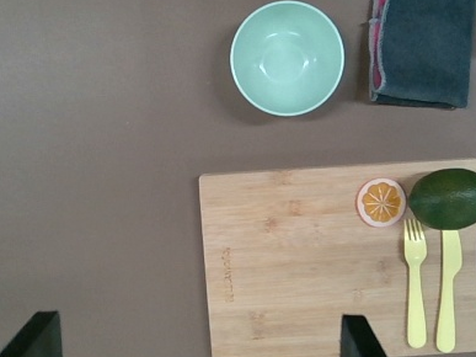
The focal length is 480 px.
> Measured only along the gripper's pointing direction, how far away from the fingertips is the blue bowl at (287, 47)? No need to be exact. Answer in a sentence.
Along the tool axis, the blue bowl at (287, 47) sits beyond the tool tip by 39 cm.
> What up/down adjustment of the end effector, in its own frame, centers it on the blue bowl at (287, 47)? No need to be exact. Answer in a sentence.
In the end effector's frame, the vertical correction needed to align with the blue bowl at (287, 47) is 14 cm up.
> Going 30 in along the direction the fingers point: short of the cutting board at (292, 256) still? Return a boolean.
False
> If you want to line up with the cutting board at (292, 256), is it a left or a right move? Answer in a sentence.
For alignment with the cutting board at (292, 256), the direction of travel is right.
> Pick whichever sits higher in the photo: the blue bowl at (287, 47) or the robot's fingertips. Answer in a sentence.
In the photo, the blue bowl at (287, 47) appears higher than the robot's fingertips.
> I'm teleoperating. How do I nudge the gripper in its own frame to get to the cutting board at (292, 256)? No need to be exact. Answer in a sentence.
Using the gripper's own axes, the move from the fingertips to the cutting board at (292, 256) is 8 cm to the right, 11 cm down and 39 cm forward.
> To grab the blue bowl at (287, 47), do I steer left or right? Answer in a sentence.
Relative to the gripper, the blue bowl at (287, 47) is on the right.
